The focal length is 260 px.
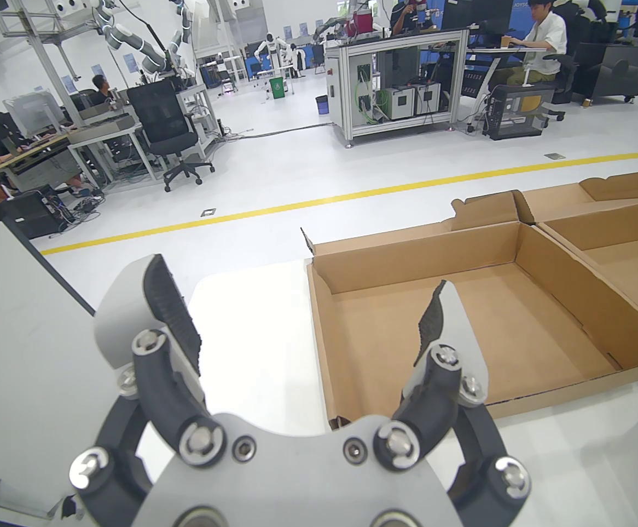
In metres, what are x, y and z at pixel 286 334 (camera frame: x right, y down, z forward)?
(-0.047, 0.102, 0.373)

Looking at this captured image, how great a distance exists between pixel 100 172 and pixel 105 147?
0.352 meters

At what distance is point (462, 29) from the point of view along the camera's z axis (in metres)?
2.360

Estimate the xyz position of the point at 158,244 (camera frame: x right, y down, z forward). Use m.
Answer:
(-1.241, -0.148, 1.926)

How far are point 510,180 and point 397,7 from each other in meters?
2.373

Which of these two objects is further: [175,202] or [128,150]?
[128,150]

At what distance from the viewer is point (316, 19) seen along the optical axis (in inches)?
192.39

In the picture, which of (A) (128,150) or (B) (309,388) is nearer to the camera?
(B) (309,388)

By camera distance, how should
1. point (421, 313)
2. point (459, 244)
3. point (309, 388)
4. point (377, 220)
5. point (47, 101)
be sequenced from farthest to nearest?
point (47, 101)
point (377, 220)
point (459, 244)
point (421, 313)
point (309, 388)

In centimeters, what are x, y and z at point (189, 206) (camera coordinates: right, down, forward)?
(-122.0, -53.9, 236.6)

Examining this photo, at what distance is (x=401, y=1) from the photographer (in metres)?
2.695

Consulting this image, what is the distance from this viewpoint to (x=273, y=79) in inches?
211.83

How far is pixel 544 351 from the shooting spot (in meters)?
0.297

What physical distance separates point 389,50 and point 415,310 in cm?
335.3

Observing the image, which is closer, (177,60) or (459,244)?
(459,244)

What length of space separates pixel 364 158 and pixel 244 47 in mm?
5057

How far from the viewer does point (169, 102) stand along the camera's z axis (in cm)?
254.9

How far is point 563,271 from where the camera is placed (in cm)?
33.1

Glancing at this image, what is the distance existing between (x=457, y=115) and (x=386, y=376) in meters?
3.655

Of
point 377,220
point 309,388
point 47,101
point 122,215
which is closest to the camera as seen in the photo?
point 309,388

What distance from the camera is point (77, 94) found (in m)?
3.147

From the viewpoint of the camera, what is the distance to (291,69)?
567.3 cm

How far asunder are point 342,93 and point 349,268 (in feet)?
9.106
